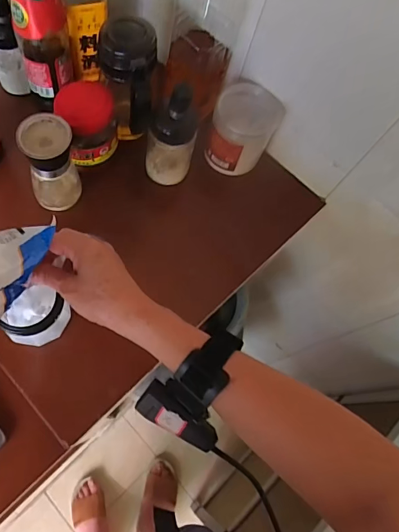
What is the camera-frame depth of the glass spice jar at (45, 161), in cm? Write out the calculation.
Edge pixels: (36, 113), (68, 209)
True size across the line of sight: about 13.0 cm
Size in the image = sqrt((68 - 36)^2 + (209 - 113)^2) = 101 px
Focal length: about 410 px
Depth = focal length * true size / size in the image = 410 * 13.0 / 101 = 52.8 cm
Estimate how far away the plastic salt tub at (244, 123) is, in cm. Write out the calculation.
Edge pixels: (264, 87), (213, 169)
True size across the line of sight: about 13.7 cm
Size in the image = sqrt((264 - 213)^2 + (169 - 87)^2) = 97 px
Depth = focal length * true size / size in the image = 410 * 13.7 / 97 = 57.9 cm
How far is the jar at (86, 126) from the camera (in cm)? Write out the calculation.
Edge pixels: (85, 80), (85, 166)
True size across the line of sight: about 11.2 cm
Size in the image = 166 - 80 = 86 px
Depth = focal length * true size / size in the image = 410 * 11.2 / 86 = 53.4 cm
